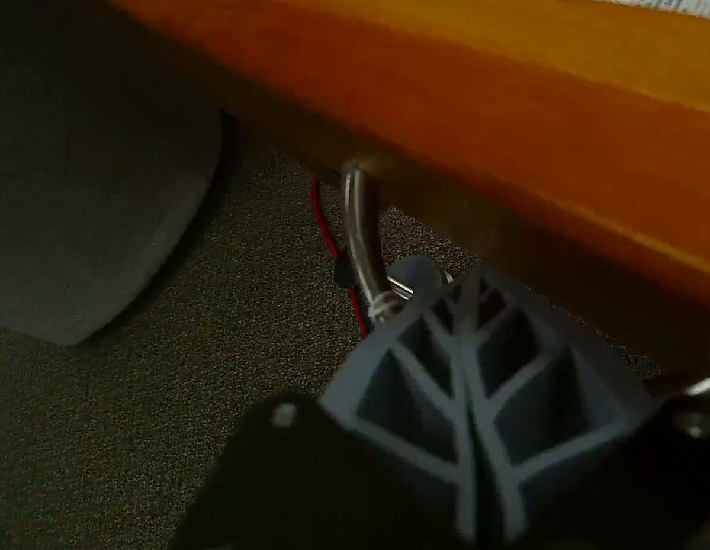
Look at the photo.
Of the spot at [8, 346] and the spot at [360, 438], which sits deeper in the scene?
The spot at [8, 346]
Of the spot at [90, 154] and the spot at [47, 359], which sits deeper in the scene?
The spot at [47, 359]
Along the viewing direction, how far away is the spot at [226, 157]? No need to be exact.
1266 mm
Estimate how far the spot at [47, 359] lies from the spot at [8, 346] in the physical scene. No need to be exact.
226 mm
